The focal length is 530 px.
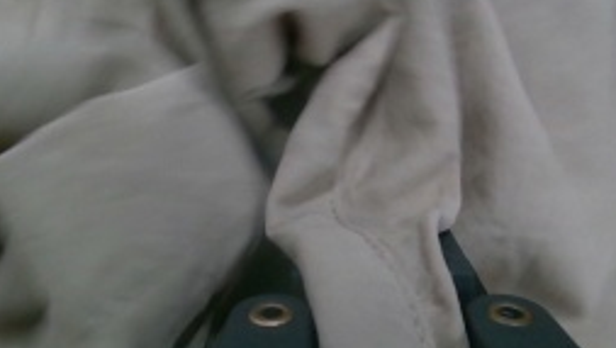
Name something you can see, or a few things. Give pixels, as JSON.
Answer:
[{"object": "shorts", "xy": [366, 186]}]

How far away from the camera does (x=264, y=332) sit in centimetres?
6.8

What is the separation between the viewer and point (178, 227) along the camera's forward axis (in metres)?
0.089

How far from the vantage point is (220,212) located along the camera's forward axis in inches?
3.57

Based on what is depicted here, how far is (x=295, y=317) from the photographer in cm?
7.0
